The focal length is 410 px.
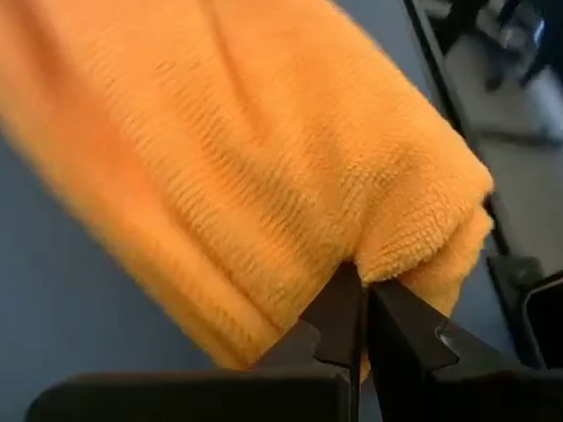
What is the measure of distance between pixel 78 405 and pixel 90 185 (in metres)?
0.085

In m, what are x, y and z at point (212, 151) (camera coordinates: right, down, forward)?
(-0.017, -0.015, 0.108)

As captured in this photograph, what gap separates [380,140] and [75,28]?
0.086m

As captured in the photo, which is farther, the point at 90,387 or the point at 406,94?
the point at 406,94

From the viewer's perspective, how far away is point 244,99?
0.364ft

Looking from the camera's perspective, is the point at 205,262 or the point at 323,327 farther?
the point at 205,262

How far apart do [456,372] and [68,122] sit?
4.36 inches

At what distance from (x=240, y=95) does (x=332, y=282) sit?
0.056 m

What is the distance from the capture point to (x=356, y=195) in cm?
9.8

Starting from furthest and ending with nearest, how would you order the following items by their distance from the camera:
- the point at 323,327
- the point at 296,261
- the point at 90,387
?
1. the point at 296,261
2. the point at 323,327
3. the point at 90,387

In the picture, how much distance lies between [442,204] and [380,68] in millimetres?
42

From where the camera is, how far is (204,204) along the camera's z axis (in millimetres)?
107

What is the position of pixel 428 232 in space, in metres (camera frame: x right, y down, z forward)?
(0.034, 0.005, 0.090)

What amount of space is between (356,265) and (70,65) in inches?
3.59

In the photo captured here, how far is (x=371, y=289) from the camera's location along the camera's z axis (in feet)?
0.295

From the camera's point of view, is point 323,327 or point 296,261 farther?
point 296,261

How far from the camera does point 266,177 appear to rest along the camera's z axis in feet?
0.344

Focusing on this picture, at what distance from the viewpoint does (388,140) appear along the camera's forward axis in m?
0.098

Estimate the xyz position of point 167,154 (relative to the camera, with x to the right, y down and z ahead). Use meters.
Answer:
(-0.029, -0.015, 0.109)

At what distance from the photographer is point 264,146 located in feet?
0.348

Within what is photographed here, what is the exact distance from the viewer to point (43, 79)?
115mm

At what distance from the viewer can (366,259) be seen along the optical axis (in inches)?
3.76

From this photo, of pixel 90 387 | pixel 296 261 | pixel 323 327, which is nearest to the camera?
pixel 90 387
